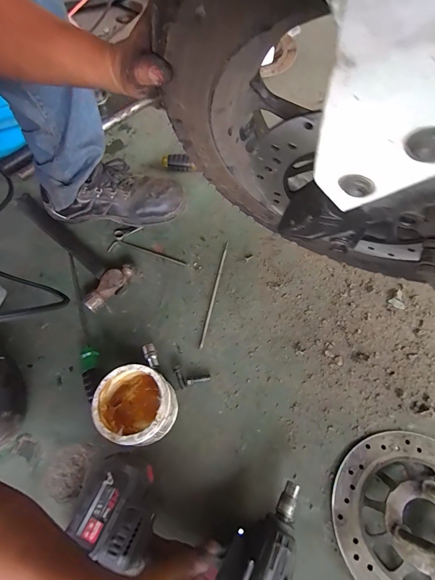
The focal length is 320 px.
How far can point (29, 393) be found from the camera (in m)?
0.51

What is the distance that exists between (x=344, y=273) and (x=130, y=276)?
39.9 cm

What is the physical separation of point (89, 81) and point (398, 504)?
0.62 m

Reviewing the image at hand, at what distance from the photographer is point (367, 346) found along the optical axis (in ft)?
1.71

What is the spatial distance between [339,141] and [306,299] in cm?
43.1

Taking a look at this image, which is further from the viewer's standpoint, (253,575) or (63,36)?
(253,575)

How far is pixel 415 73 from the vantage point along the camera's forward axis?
11.1 cm

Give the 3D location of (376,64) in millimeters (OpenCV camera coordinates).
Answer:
(58, -83, 117)

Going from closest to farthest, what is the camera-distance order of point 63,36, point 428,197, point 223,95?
1. point 428,197
2. point 223,95
3. point 63,36

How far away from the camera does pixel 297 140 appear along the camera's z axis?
0.825ft

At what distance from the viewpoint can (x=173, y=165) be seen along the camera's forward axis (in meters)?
0.71

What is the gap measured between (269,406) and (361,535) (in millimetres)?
192

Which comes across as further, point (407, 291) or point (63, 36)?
point (407, 291)

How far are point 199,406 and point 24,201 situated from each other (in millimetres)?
564

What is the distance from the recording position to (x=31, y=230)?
2.231ft

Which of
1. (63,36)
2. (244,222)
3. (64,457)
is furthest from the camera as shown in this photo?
(244,222)

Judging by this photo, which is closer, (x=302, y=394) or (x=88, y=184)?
(x=302, y=394)

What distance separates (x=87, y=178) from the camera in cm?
55.8

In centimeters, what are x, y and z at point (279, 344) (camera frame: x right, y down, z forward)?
(10.4, 9.3, 53.1)

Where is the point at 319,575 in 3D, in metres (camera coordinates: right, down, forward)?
(0.129, 0.361, 0.395)

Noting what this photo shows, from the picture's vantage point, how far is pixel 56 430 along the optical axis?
48.4cm

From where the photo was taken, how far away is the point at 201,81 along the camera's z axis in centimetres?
26.3

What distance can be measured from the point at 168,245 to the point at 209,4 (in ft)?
1.53
